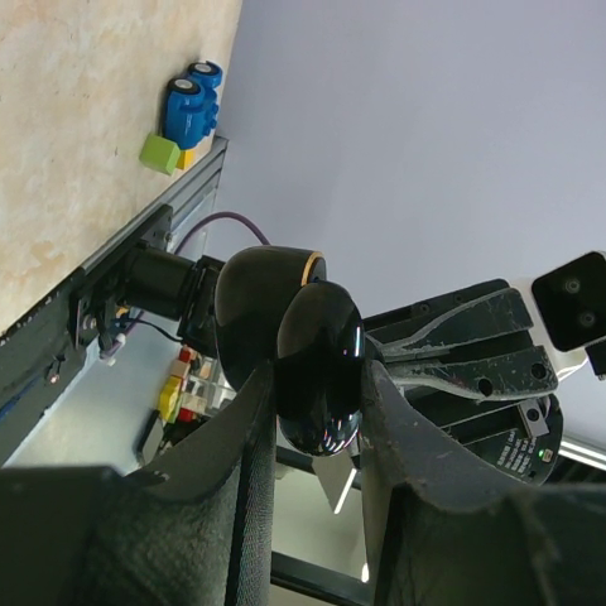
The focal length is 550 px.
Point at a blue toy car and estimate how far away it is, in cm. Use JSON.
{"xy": [191, 112], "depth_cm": 49.0}
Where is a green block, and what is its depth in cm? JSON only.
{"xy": [160, 152], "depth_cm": 48.7}
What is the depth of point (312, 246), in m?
0.84
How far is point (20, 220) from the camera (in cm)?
33.2
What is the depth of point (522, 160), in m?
0.72
